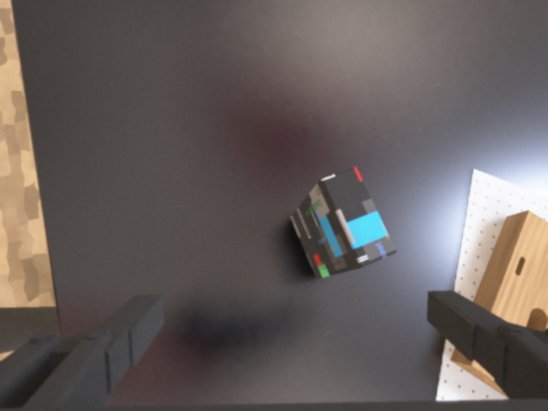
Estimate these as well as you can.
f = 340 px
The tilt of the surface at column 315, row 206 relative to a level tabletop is 90 degrees.
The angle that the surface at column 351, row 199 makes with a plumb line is 90 degrees.
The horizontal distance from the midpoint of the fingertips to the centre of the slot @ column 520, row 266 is 194 mm.
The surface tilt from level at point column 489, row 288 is 90 degrees.
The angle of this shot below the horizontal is 72 degrees.
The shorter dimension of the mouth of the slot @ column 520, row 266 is 5 mm.
